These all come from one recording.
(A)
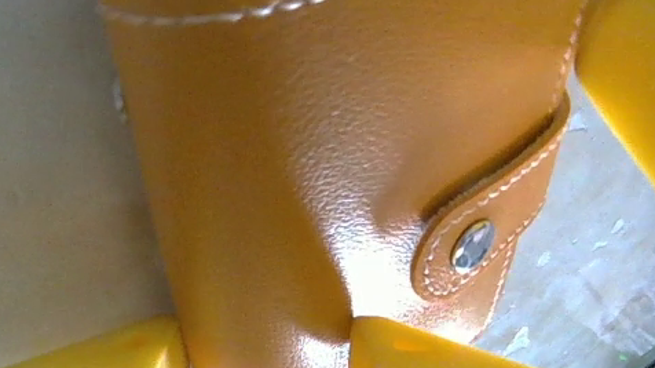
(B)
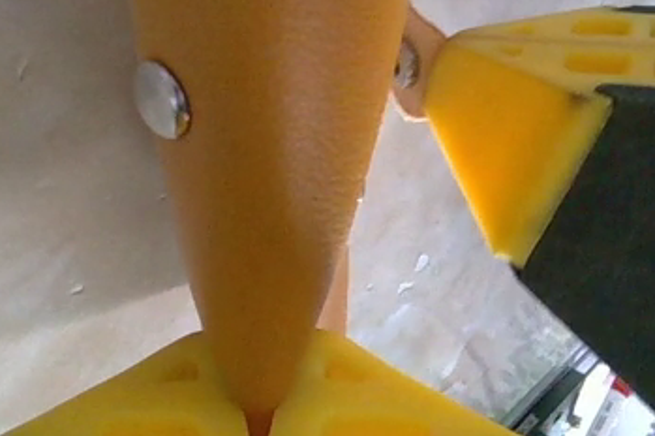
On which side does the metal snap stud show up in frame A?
right
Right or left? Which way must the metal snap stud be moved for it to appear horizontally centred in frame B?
right
